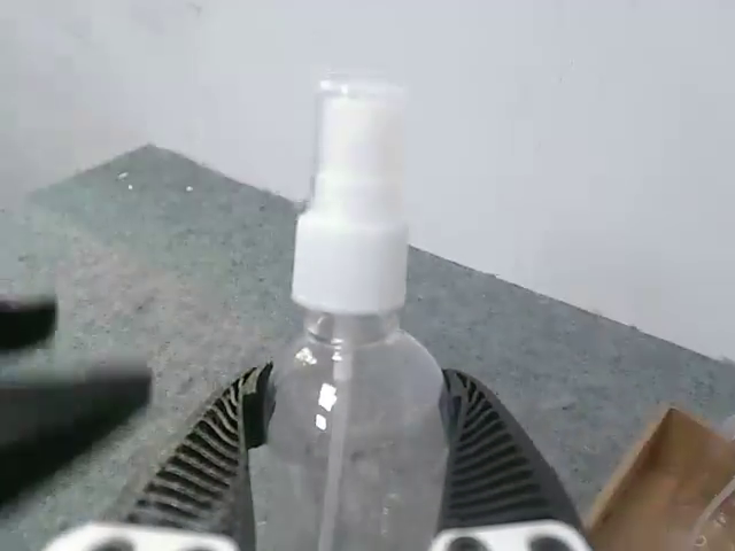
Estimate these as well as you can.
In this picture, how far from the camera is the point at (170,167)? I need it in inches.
I'd estimate 26.6 inches.
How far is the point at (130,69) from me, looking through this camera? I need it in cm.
69.1 centimetres, roughly.
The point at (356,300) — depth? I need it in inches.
Around 4.2 inches.
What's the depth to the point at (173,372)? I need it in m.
About 0.432 metres from the camera.
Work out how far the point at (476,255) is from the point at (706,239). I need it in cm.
approx 22.2 centimetres
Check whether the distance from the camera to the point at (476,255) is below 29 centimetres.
No.
